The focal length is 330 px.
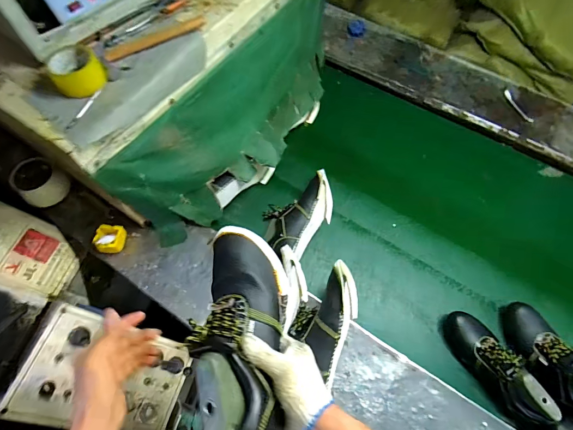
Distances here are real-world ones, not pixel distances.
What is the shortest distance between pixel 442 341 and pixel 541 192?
0.603 meters

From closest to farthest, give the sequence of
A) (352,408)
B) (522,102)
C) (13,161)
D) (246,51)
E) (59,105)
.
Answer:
(59,105) < (352,408) < (246,51) < (13,161) < (522,102)

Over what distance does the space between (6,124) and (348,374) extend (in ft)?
3.546

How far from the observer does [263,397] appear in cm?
40.8

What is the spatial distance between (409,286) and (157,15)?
919 millimetres

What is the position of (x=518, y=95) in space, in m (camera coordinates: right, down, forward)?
(0.768, -0.397, 1.093)

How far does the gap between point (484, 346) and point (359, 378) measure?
303 mm

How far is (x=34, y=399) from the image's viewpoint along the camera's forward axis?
2.166ft

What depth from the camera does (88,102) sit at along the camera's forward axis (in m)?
0.646

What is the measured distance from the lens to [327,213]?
3.218 feet

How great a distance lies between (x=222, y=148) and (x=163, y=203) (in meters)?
0.209

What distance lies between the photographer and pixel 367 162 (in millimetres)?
1068

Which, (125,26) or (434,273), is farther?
(434,273)

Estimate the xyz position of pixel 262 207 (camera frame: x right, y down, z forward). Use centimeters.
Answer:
(-7.4, -2.3, 101.3)

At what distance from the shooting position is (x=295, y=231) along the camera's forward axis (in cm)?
87.2

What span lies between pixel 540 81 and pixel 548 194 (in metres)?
0.835

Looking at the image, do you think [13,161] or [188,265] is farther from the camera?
[13,161]

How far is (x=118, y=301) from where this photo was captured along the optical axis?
140.1 centimetres

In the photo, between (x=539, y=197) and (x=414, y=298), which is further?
(x=539, y=197)

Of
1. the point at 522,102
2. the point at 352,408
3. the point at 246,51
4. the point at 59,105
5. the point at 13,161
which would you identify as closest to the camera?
the point at 59,105

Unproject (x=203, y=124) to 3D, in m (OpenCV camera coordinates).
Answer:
(-0.206, -0.223, 0.813)

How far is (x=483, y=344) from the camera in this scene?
2.536 feet

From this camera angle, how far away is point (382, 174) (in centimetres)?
102.8
